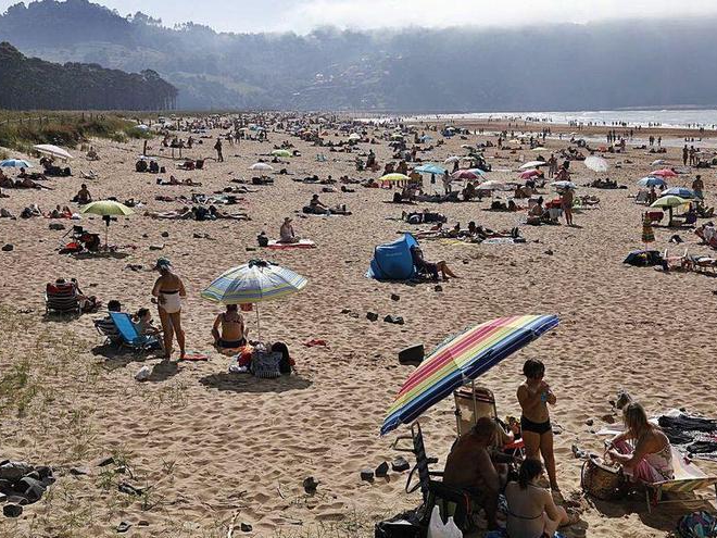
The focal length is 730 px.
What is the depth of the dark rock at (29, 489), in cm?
648.8
